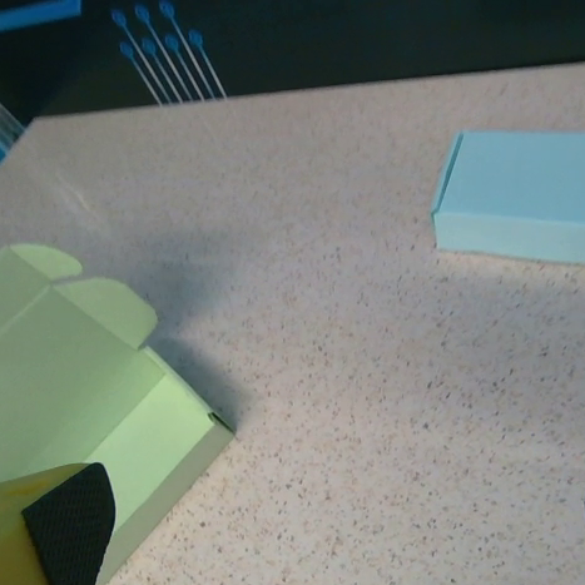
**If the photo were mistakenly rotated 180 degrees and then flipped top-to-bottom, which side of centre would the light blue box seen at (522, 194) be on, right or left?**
Left.

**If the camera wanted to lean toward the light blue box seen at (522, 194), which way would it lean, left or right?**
Right.

